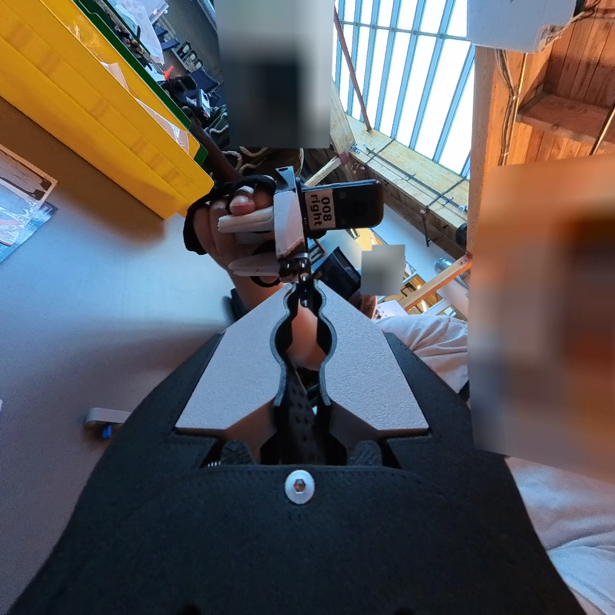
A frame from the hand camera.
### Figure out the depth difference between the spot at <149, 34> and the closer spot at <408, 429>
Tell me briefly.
110.1 cm farther.

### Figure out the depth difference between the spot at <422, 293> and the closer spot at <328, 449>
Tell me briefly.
410.7 cm farther.

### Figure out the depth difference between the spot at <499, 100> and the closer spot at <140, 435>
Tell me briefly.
232.9 cm farther.

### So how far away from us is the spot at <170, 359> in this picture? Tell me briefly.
Approximately 23.6 cm.

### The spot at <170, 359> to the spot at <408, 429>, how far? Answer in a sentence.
It's about 22.9 cm.

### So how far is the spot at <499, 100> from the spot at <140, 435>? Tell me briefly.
roughly 354.2 cm

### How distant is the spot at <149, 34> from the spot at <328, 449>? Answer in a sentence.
I get 180.0 cm.

